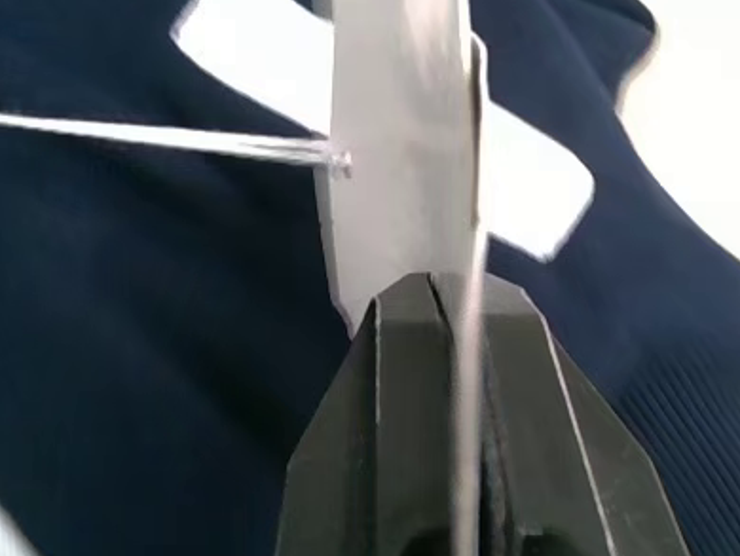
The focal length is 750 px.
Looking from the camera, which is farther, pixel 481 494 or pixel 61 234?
pixel 61 234

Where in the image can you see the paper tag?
(397, 118)

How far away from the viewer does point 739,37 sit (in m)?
0.21

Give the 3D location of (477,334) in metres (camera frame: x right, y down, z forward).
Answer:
(0.010, 0.005, 0.072)

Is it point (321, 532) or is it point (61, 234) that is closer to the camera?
point (321, 532)

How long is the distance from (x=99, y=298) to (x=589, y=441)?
83mm

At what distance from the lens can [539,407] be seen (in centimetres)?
6.7

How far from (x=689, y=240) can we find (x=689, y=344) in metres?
0.03

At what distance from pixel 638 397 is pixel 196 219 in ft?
0.27

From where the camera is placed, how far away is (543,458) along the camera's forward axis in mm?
63

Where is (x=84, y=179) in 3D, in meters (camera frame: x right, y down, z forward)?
(-0.050, -0.017, 0.129)

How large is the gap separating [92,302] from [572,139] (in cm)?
9.8

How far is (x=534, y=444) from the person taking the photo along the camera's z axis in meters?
0.06

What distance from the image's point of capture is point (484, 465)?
0.208 ft

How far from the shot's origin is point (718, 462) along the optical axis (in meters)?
0.12

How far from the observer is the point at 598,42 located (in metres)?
0.19

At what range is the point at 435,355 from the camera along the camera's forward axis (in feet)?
0.23
